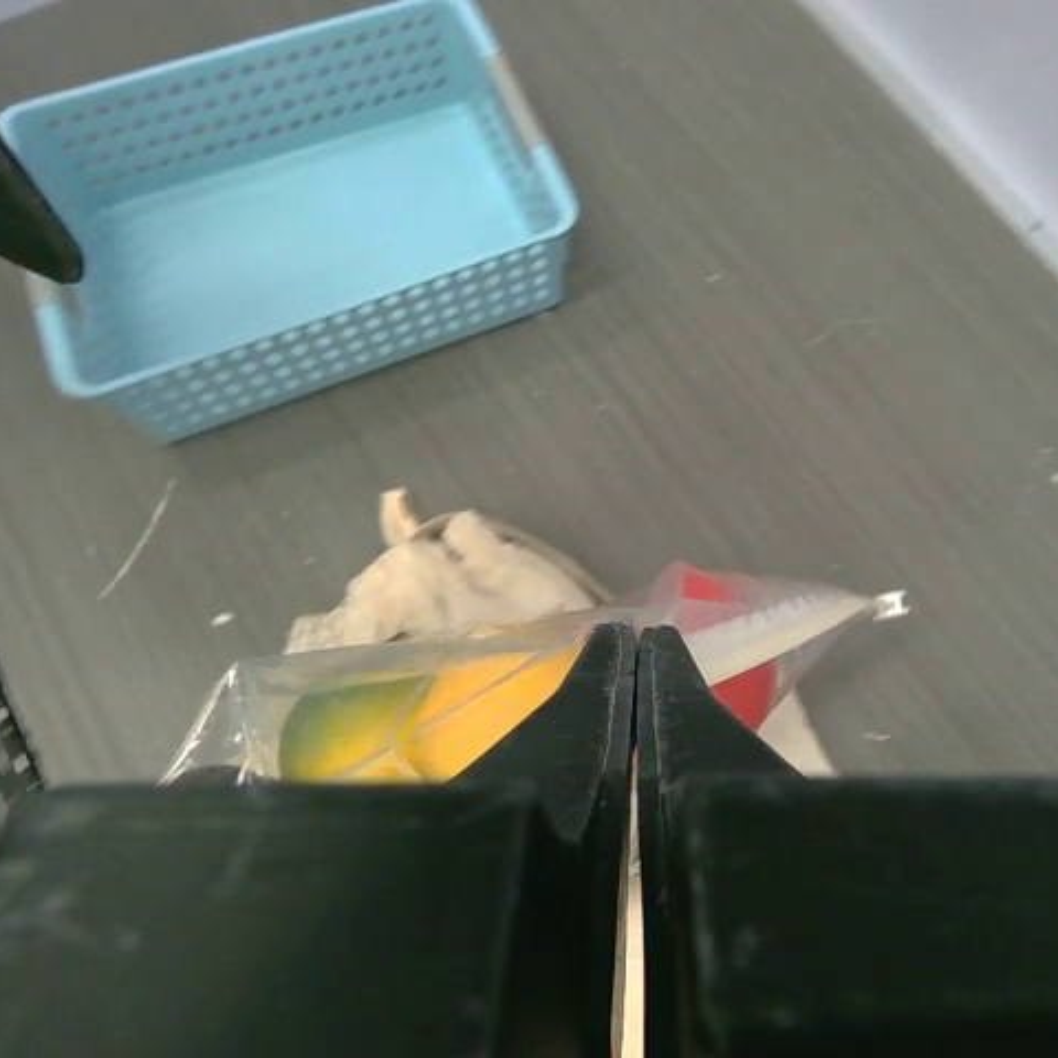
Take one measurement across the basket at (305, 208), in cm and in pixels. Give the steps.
Actual size ≈ 29.7 cm
Edges: (32, 289), (549, 147)
Size in pixels = √((549 − 32)² + (289 − 147)²) = 536 px
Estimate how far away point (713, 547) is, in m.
0.523
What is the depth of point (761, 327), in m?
0.577
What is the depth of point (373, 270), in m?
0.577
